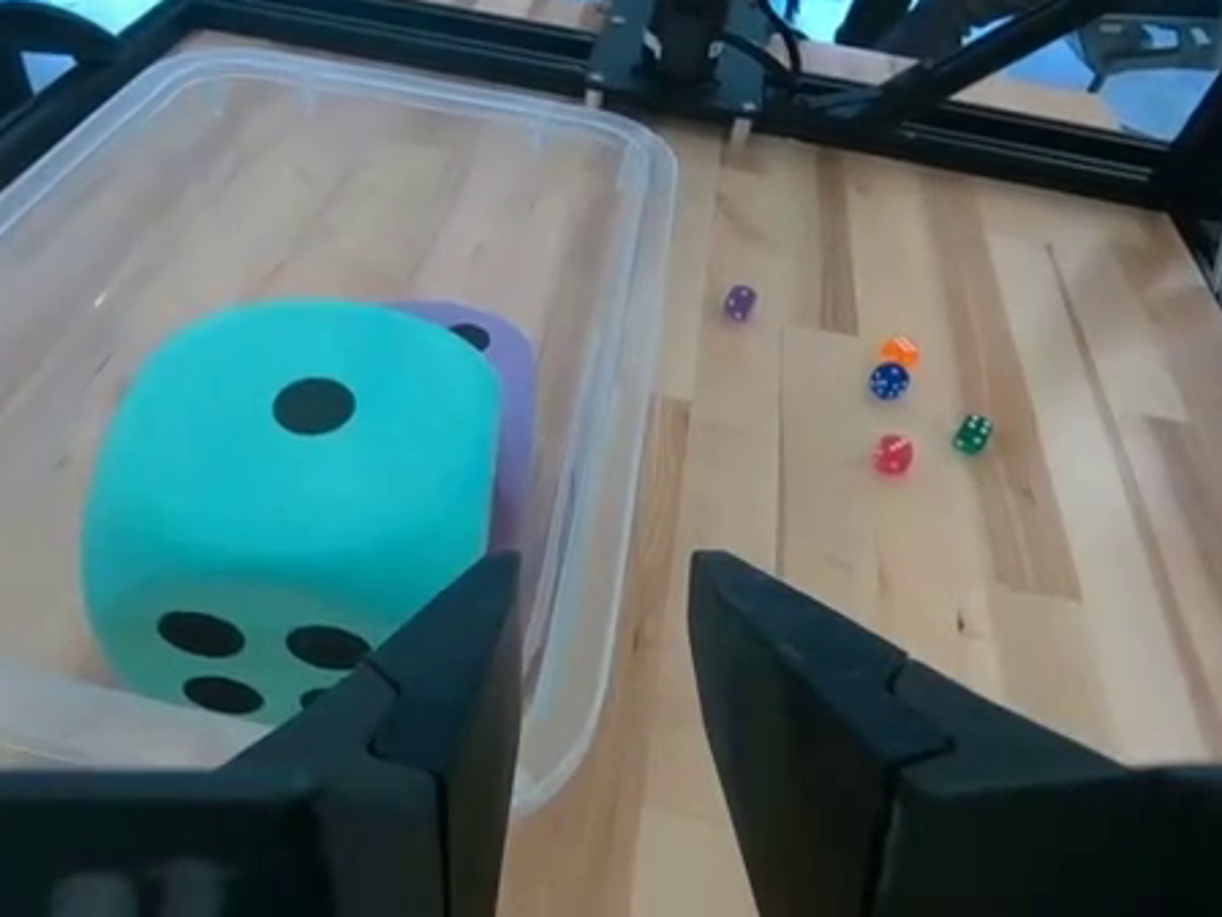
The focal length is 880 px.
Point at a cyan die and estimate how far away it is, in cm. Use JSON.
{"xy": [292, 526], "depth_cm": 16.6}
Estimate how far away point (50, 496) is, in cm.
35.9
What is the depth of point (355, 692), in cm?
6.8
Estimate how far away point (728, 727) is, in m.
0.092
